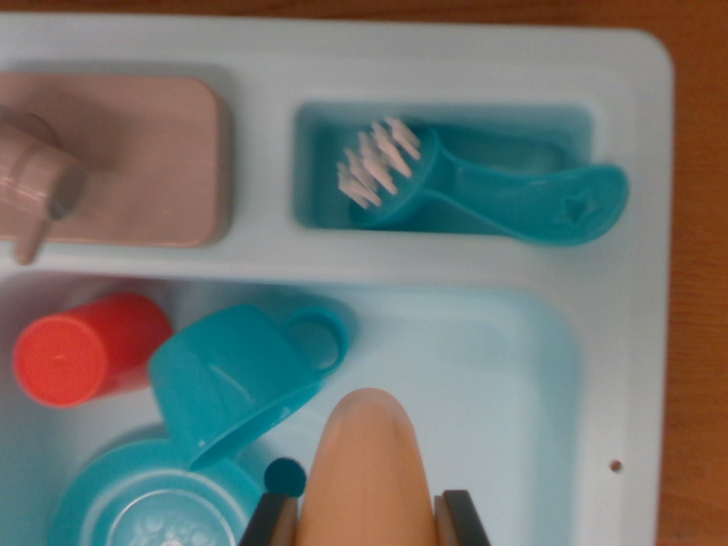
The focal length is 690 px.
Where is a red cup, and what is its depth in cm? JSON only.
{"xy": [76, 355], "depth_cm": 23.1}
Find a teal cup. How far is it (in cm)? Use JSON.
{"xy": [236, 372], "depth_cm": 23.8}
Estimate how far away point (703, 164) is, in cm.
30.2
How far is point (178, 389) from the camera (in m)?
0.240
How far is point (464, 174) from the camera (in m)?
0.223
